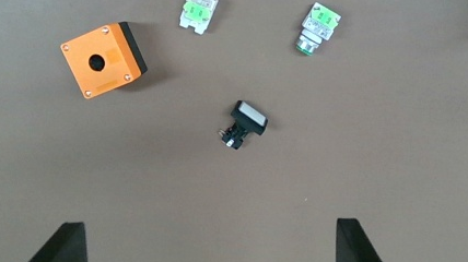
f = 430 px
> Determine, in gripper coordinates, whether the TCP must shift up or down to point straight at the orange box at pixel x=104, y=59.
up
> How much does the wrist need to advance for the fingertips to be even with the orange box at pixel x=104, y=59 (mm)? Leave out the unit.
368
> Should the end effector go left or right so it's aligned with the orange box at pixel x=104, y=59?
left
